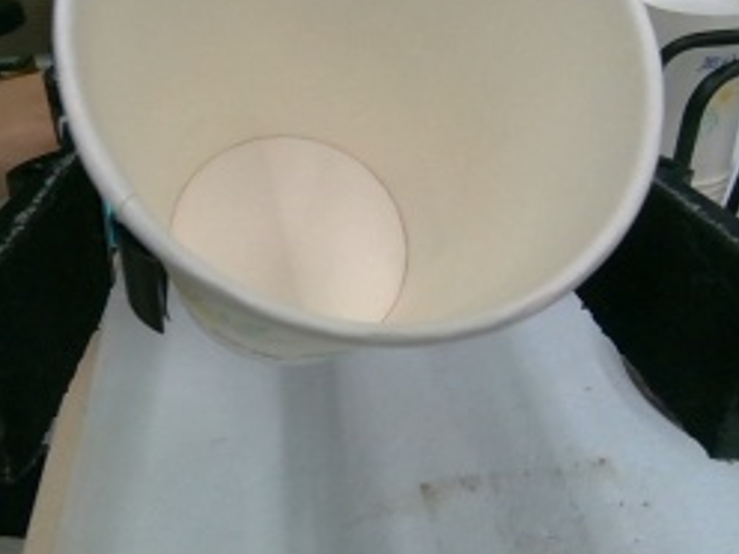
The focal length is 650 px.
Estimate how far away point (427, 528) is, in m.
0.232
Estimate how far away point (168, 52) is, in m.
0.100
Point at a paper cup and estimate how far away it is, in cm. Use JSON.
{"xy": [356, 49], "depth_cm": 11.8}
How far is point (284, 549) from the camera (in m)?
0.229
